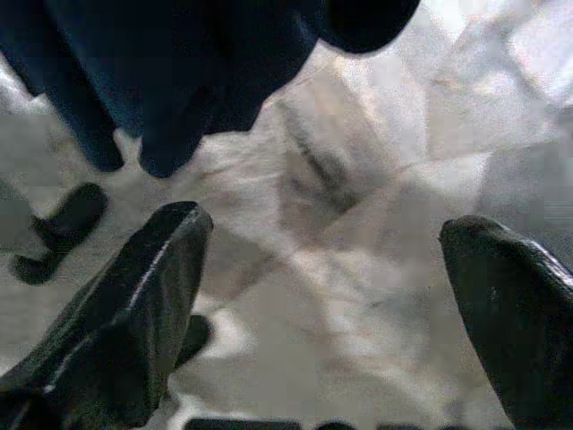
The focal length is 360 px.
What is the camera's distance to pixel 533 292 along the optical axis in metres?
0.067

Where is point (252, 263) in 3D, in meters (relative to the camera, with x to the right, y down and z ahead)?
(-0.065, 0.098, 0.677)

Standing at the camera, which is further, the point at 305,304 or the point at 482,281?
the point at 305,304

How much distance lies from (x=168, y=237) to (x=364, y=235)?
67.9 centimetres

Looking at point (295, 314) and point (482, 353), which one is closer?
point (482, 353)

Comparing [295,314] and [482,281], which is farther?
[295,314]

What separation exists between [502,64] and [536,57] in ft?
0.314

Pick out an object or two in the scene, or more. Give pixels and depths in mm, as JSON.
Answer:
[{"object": "marble floor", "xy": [358, 224], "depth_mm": 728}]

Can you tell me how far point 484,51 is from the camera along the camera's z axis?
33.44 inches

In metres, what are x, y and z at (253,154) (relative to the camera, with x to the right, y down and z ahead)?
(-0.066, -0.112, 0.703)

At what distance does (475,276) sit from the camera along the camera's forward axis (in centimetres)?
8.4

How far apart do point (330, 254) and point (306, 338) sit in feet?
0.540

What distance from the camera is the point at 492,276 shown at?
3.06 inches

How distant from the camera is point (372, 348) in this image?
70.6cm

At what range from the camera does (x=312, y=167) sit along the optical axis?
724mm

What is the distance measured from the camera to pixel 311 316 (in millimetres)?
687

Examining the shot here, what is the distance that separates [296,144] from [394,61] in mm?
305

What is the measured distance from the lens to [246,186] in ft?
2.270
